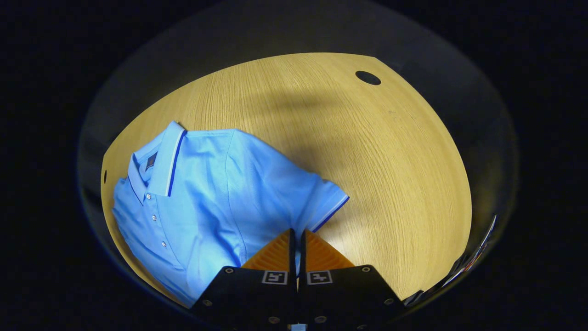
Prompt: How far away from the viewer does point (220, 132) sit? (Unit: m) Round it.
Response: 0.17 meters

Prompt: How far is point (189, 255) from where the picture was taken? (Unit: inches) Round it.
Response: 5 inches

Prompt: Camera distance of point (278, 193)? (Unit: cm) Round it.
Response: 14 centimeters

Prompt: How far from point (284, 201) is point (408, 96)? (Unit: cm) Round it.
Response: 33 centimeters

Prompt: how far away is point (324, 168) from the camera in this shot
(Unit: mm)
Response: 153 millimeters

